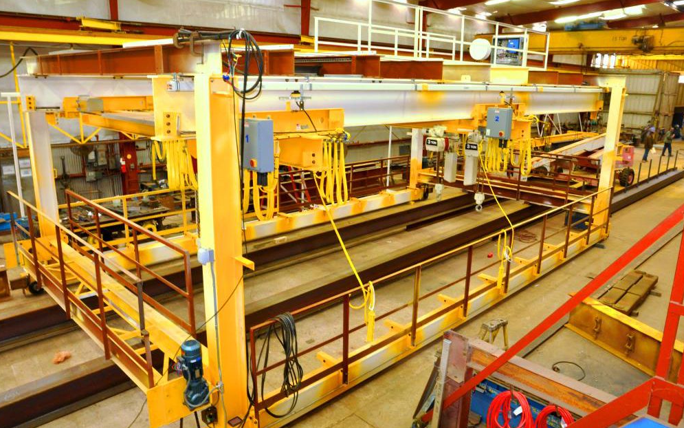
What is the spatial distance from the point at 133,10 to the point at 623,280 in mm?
14316

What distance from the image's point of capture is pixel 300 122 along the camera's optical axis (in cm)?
540

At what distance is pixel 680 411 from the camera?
2634 mm

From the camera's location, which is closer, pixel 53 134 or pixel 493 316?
pixel 493 316

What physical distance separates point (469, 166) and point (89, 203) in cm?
698

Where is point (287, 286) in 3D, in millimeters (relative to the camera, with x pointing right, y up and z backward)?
(-948, -1272, -8480)

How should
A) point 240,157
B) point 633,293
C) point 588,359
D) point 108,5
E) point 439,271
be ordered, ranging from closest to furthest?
point 240,157, point 588,359, point 633,293, point 439,271, point 108,5

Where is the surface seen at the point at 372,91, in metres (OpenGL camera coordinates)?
(0.39, 1.55, -6.09)

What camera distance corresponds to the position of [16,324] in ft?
21.8

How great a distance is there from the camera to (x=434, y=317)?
699cm

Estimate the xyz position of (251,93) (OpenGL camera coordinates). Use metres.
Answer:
(-0.86, 1.14, -4.59)

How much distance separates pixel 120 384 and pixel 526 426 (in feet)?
15.7

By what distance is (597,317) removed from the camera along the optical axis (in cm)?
704

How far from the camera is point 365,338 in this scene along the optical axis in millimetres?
7410

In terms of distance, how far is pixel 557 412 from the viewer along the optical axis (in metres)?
4.25

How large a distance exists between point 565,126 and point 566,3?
32.1 ft

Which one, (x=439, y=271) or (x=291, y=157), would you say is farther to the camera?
(x=439, y=271)

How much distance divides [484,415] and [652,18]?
27.5m

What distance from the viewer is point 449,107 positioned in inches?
304

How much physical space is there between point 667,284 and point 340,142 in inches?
294

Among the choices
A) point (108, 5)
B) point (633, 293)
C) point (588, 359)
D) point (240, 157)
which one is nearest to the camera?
point (240, 157)

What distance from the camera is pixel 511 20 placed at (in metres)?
26.9
